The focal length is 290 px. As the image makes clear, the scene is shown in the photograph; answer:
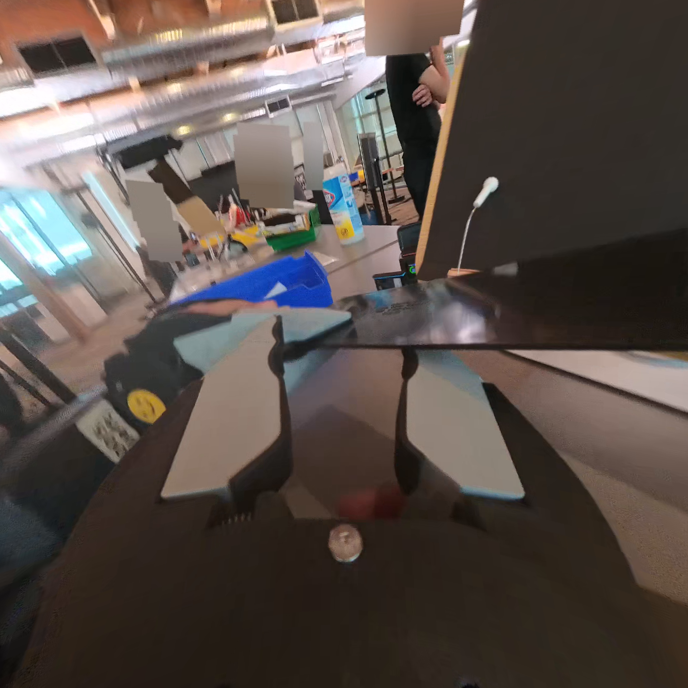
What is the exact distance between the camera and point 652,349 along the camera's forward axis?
6.1cm

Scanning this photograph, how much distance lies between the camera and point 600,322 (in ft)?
0.252

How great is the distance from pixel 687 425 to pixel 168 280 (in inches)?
166.84

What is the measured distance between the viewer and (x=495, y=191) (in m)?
0.226

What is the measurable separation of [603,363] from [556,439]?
0.094 m

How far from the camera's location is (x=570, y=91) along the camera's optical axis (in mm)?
187

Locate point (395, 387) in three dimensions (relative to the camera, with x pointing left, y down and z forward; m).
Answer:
(-0.054, 0.046, 0.307)

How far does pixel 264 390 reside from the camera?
0.087 m

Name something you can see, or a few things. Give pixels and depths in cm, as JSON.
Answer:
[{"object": "brown table", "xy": [614, 465], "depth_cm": 18.4}]

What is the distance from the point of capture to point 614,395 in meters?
0.223

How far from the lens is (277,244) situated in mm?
1169

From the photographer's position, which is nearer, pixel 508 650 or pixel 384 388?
pixel 508 650

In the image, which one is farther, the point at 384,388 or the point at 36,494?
the point at 384,388

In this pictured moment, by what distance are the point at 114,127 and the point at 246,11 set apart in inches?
115.99

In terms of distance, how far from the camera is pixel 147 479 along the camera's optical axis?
0.063 meters

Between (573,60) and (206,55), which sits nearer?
(573,60)

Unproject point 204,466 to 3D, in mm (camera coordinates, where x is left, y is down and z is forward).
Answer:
(32, 28, 66)

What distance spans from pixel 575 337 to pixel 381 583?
0.238ft
